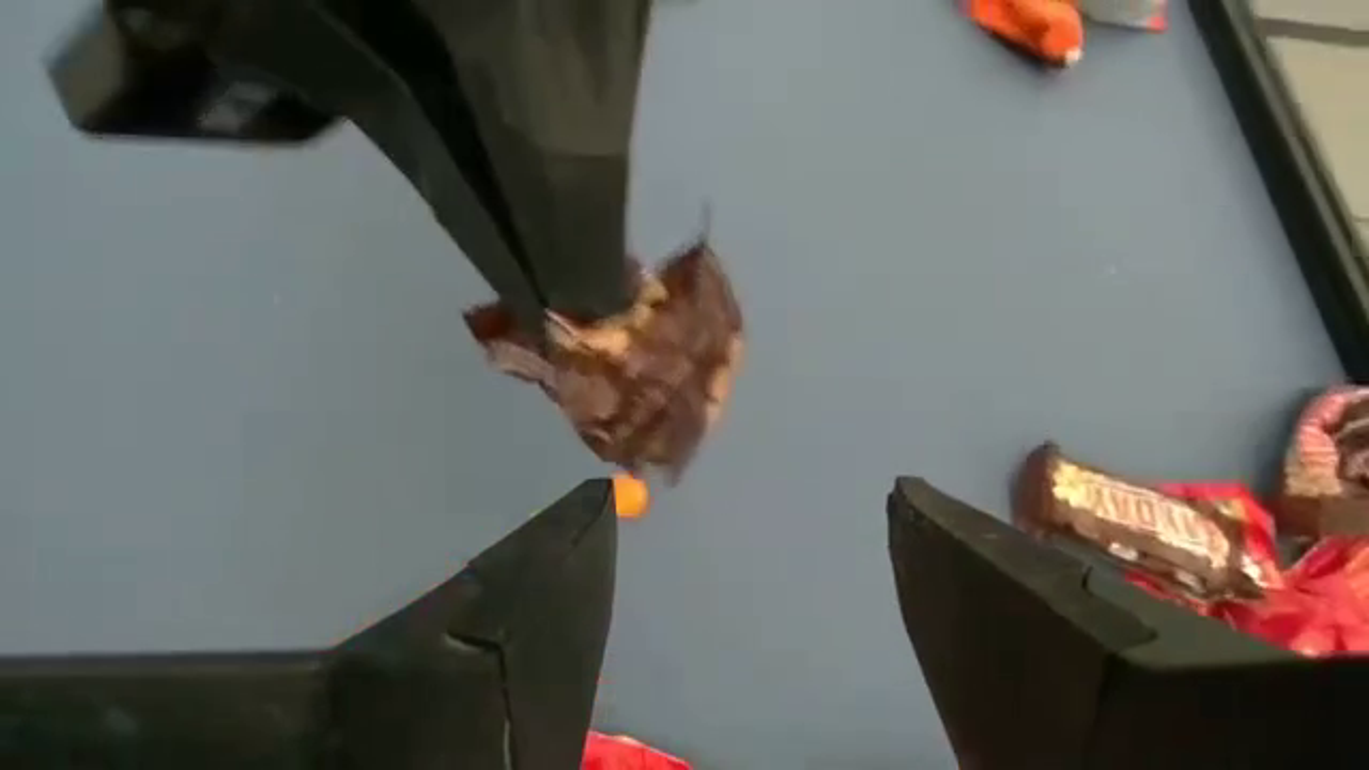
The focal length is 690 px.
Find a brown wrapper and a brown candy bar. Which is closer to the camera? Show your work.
Brown wrapper: pixel (634, 371), depth ≈ 11.1 cm
Brown candy bar: pixel (1171, 537), depth ≈ 26.0 cm
Compare the depths: 11.1 < 26.0
Answer: brown wrapper
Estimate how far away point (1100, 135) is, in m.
0.366
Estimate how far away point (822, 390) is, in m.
0.283
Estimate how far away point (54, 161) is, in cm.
26.7
